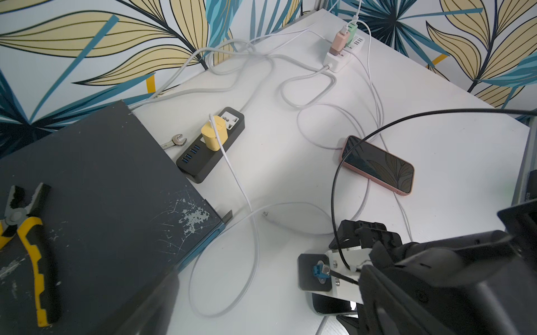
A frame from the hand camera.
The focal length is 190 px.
the phone near (x=383, y=168) lateral position vs fingertips: Right: 24 centimeters
forward end effector travel left to the phone near (x=383, y=168): 28 centimeters
